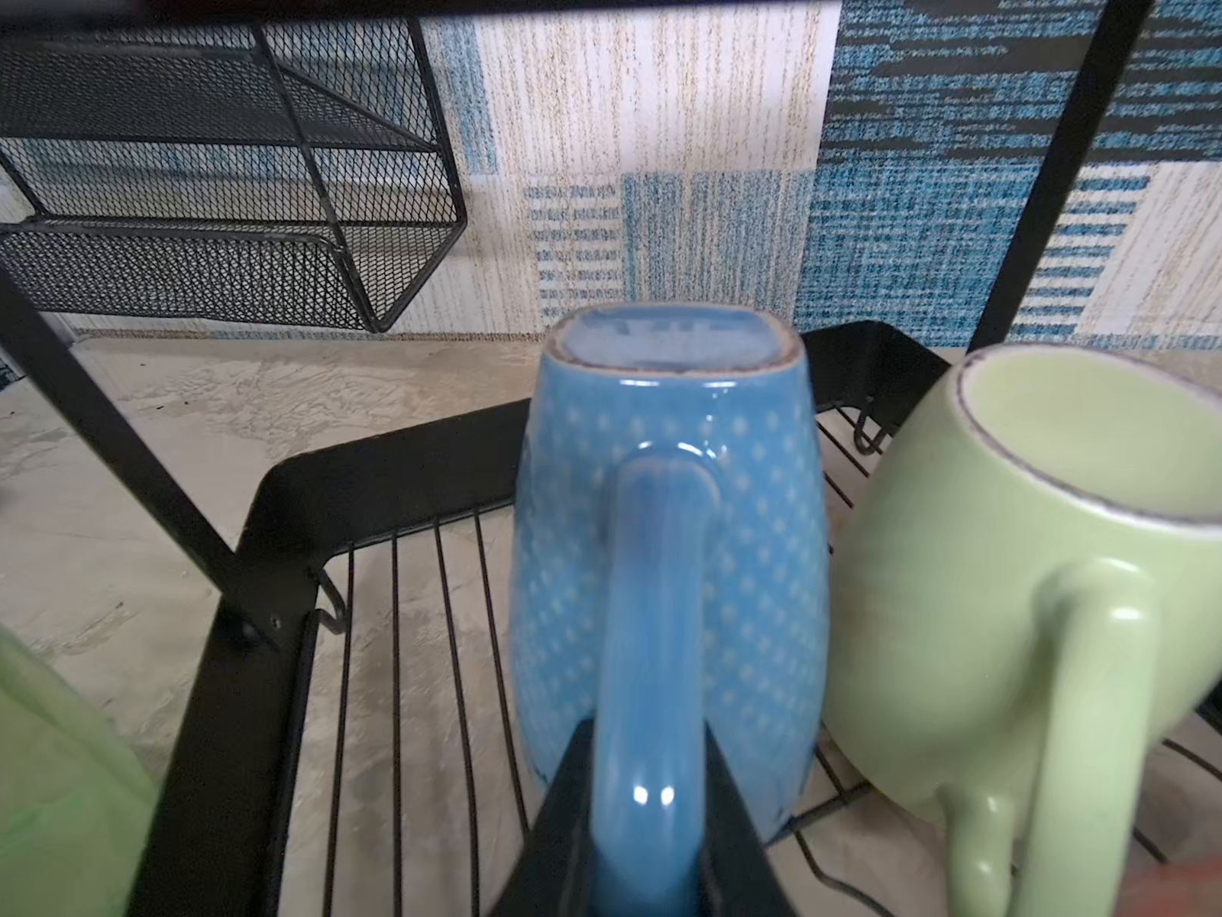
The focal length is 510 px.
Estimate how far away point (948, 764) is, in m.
0.123
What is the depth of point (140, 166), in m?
0.350
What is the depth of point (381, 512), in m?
0.213
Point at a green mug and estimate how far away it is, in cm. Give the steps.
Pixel: (968, 619)
Endpoints: (927, 819), (1157, 369)
Apparent size = sqrt((1157 - 927)^2 + (819 - 369)^2) = 505 px
Actual size: about 11.6 cm
Distance = focal length * actual size / apparent size = 510 * 11.6 / 505 = 11.7 cm
